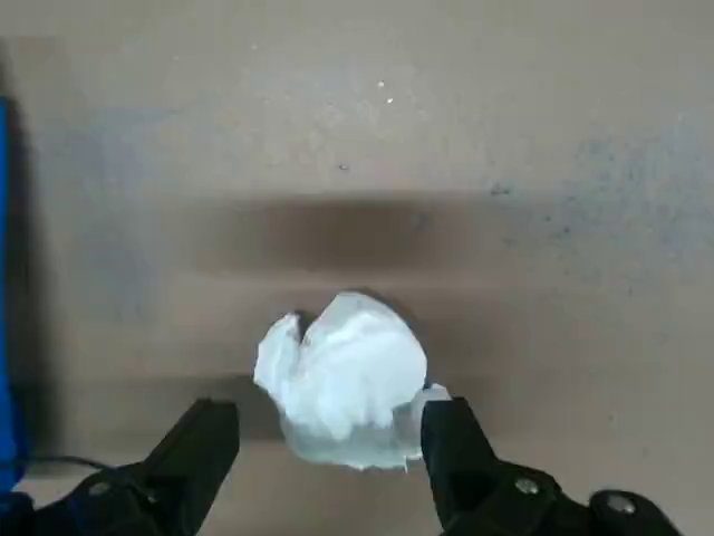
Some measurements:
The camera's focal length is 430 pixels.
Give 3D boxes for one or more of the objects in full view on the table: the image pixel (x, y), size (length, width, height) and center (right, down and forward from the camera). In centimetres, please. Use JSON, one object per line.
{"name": "crumpled white tissue", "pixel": [350, 392], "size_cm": [6.7, 6.1, 2.4], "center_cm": [-0.2, 4.6, 17.0]}

